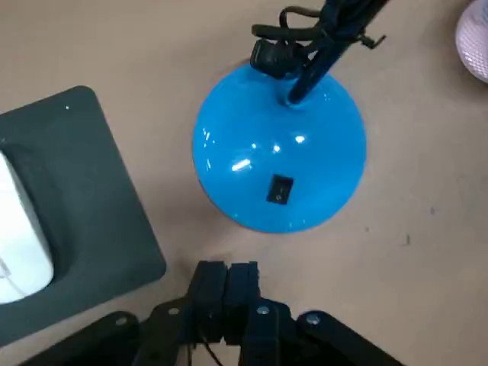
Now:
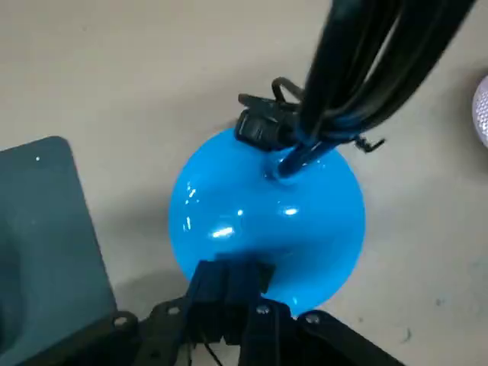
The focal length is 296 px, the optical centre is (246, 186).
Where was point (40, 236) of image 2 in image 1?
[78, 178]
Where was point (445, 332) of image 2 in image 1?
[437, 235]
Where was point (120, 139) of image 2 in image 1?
[140, 85]
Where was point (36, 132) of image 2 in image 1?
[61, 84]
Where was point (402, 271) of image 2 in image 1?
[399, 186]
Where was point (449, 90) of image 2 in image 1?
[434, 21]
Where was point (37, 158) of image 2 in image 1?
[67, 107]
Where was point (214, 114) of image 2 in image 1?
[224, 57]
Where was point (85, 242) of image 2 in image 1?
[119, 180]
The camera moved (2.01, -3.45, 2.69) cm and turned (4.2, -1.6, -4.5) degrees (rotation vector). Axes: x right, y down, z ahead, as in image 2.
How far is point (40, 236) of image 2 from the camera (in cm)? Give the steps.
Same point in image 1: (78, 178)
Lens distortion: small
Corrected for the turn = (78, 178) rotated by (-4.2, 1.6, 4.5) degrees = (89, 187)
Disparity in x = 89 − 40 = 49 px
Pixels from centre = 89 − 246 = -157 px
Depth = (focal length × move right − pixels from centre × move ahead) ÷ disparity = (296 × 2.01 − (-157) × 2.69) ÷ 49 = (594.96 − (-422.33)) ÷ 49 = 1017.29 ÷ 49 = 20.8 cm
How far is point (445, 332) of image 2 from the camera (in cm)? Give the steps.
Same point in image 1: (437, 235)
Lens distortion: small
Corrected for the turn = (437, 235) rotated by (-4.2, 1.6, 4.5) degrees = (447, 275)
Disparity in y = 275 − 332 = -57 px
Pixels from centre = 275 − 186 = 89 px
Depth = (focal length × move down − pixels from centre × move ahead) ÷ disparity = (296 × (-3.45) − 89 × 2.69) ÷ (-57) = (-1021.2 − 239.41) ÷ (-57) = -1260.61 ÷ (-57) = 22.1 cm
